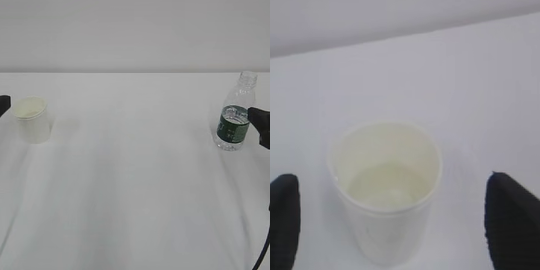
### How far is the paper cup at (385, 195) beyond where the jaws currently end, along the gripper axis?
0.171 meters.

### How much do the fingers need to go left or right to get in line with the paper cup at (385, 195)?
0.003 meters left.

